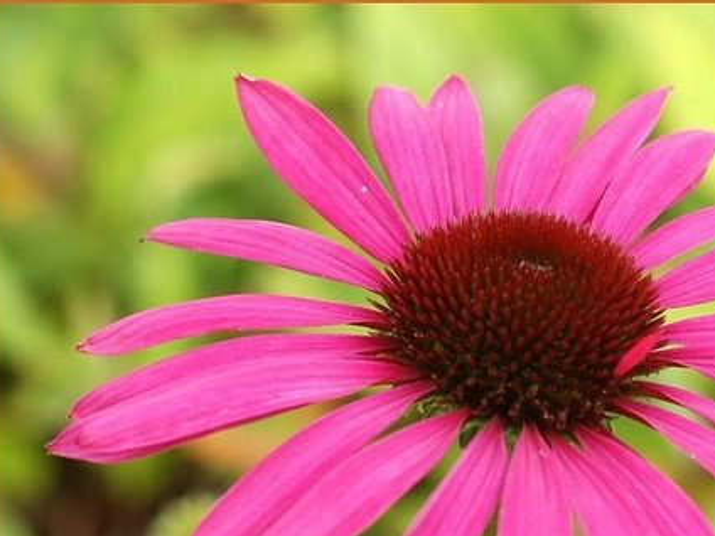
### Say the depth of the flower disc florets at pixel (520,317). A rough figure will do.
10 in

### Test: the flower disc florets at pixel (520,317) width greater than 3 in?
no

